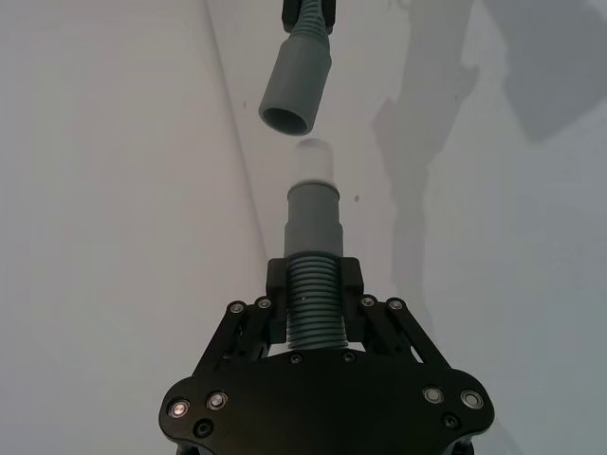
Okay, pixel column 546, row 162 versus pixel column 219, row 145: which one's closer to the camera? Answer in a sentence.
Depth-wise, of pixel column 546, row 162 and pixel column 219, row 145, the nearer is pixel column 546, row 162.
What distance is pixel column 323, row 438 from the camera at? Answer in a sentence.
The depth of pixel column 323, row 438 is 8.3 centimetres.
Give me the depth of pixel column 18, row 330. Answer in a sentence.
Pixel column 18, row 330 sits 33.3 centimetres from the camera.
What is the direct line distance between pixel column 446, row 231 and pixel column 350, row 239? Answer in a sentence.
The vector from pixel column 446, row 231 to pixel column 350, row 239 has a length of 8.6 centimetres.
